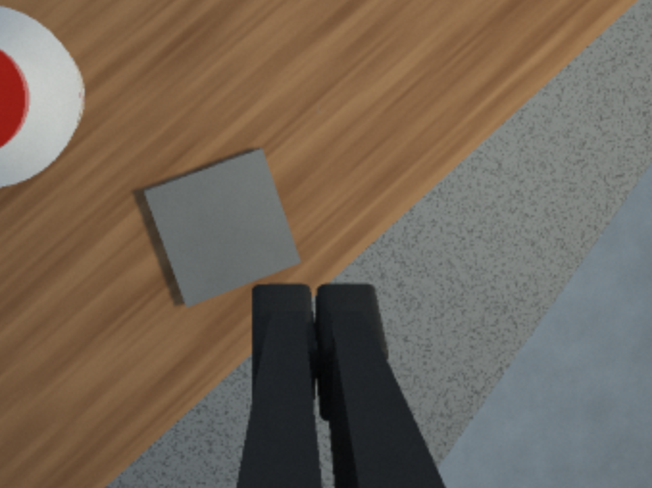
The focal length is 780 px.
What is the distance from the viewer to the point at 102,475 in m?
0.349

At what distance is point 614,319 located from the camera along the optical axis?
3.923 ft

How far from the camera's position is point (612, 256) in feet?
3.856

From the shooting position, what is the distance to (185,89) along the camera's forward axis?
1.070ft

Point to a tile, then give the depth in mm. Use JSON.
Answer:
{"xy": [222, 225], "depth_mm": 336}

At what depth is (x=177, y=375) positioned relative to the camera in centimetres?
35.0

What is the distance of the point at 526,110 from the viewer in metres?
0.374
